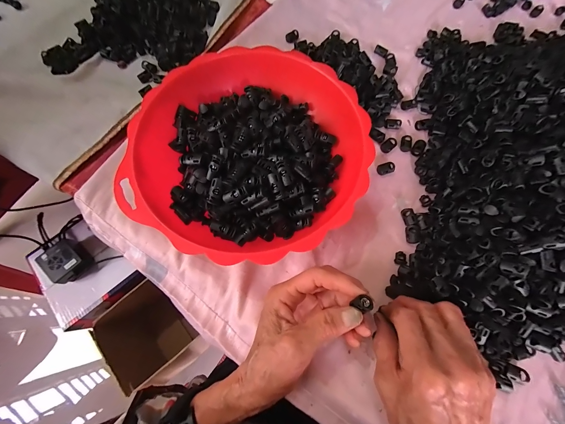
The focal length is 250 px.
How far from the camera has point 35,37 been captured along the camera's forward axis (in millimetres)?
383

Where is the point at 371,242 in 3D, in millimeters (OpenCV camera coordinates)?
(103, 35, 287)

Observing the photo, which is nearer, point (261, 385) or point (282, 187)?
point (261, 385)

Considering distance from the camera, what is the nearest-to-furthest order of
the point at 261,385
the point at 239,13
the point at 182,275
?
the point at 261,385
the point at 182,275
the point at 239,13

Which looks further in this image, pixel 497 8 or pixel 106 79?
pixel 497 8

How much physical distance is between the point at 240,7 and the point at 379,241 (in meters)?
0.43

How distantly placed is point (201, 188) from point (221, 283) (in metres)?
0.11

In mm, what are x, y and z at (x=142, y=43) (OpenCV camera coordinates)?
(-210, -252, 373)

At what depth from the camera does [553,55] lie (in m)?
0.32

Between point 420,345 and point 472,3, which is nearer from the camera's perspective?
point 420,345

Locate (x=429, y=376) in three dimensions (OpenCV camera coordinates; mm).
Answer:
(99, 111, 168)

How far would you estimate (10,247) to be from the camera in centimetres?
80.5

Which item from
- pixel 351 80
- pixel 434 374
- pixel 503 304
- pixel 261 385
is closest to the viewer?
pixel 434 374

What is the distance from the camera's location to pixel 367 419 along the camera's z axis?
0.23 metres

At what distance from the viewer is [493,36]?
39.3 centimetres

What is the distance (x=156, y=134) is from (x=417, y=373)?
325mm

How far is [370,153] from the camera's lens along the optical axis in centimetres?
24.9

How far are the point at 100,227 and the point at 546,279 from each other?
0.48 meters

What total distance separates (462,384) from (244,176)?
0.772 ft

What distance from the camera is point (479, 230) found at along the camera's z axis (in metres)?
0.24

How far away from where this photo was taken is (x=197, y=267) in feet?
0.92

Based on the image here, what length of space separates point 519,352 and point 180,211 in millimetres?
361

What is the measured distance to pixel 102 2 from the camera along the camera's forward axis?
1.281 ft
